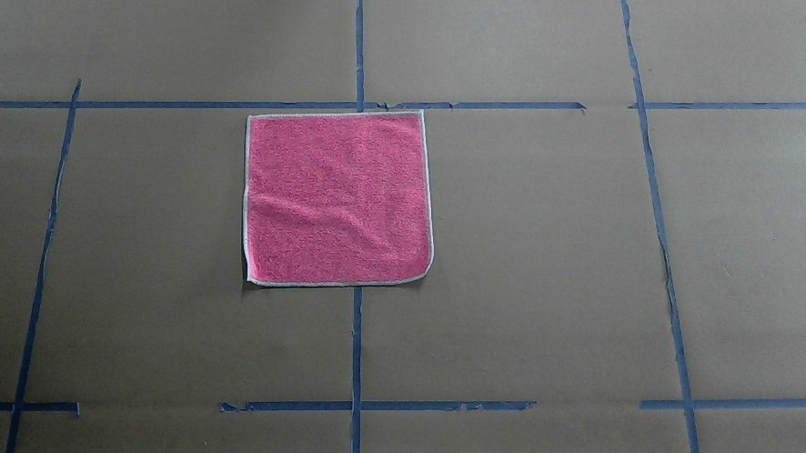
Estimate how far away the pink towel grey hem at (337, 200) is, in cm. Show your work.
Opposite edges: (335, 113), (339, 286)
Physical size: about 24.1 cm
Apparent size = sqrt((339 - 335)^2 + (286 - 113)^2) = 173 px
Focal length: about 640 px
Distance from the camera = focal length * physical size / apparent size = 640 * 24.1 / 173 = 89.2 cm
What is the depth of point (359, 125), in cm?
88.2
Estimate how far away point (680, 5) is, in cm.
96.3
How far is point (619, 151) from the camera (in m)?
0.877
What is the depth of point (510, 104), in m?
0.900
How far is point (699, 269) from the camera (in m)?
0.819
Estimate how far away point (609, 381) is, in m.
0.770
